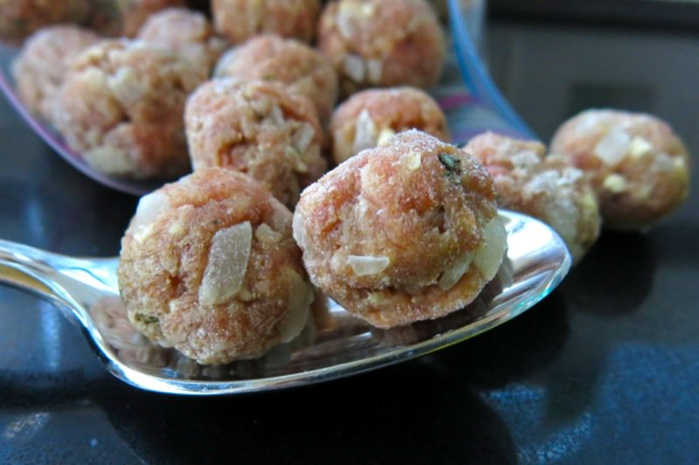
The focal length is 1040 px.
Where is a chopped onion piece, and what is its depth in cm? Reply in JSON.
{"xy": [226, 264], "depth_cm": 12.8}
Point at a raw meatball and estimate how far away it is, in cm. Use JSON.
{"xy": [402, 230], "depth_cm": 12.1}
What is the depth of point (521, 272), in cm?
13.7
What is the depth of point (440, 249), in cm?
12.2
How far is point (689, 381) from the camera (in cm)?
14.3
